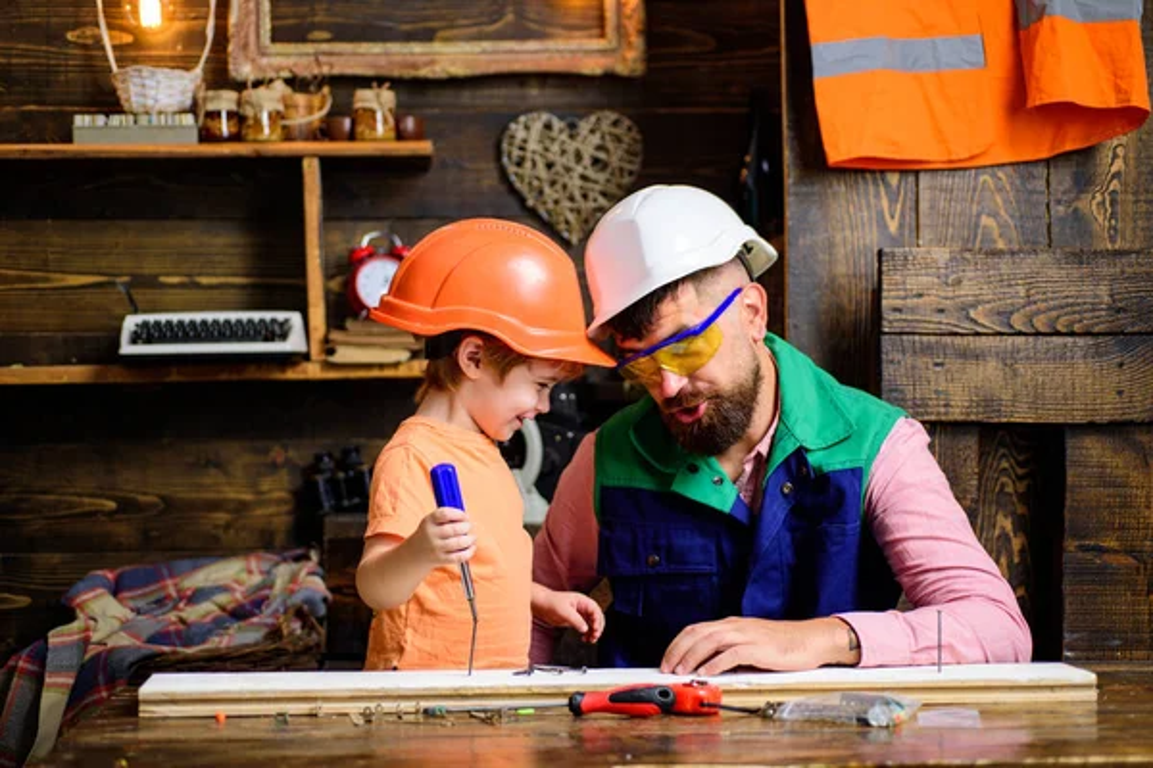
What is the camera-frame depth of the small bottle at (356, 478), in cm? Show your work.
Edge pixels: (354, 444), (361, 511)
Real span across the line of sight ~ 21.5 cm
Span in pixels = sqrt((361 - 354)**2 + (511 - 444)**2) = 67 px
Focal length ~ 1370 px
Depth = focal length * real span / span in pixels = 1370 * 21.5 / 67 = 439.6 cm
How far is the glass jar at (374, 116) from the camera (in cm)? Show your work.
Edge pixels: (375, 85), (375, 140)
Real span across the line of sight ~ 17.3 cm
Span in pixels = 140 - 85 = 55 px
Depth = focal length * real span / span in pixels = 1370 * 17.3 / 55 = 430.9 cm
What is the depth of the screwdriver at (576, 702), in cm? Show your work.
Edge pixels: (427, 706), (722, 704)
Real span across the line of sight ~ 36.4 cm
Span in pixels = sqrt((722 - 427)**2 + (706 - 704)**2) = 295 px
Depth = focal length * real span / span in pixels = 1370 * 36.4 / 295 = 169.0 cm
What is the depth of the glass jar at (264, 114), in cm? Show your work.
Edge pixels: (261, 86), (261, 142)
Real span across the line of sight ~ 17.1 cm
Span in pixels = 142 - 86 = 56 px
Depth = focal length * real span / span in pixels = 1370 * 17.1 / 56 = 418.3 cm
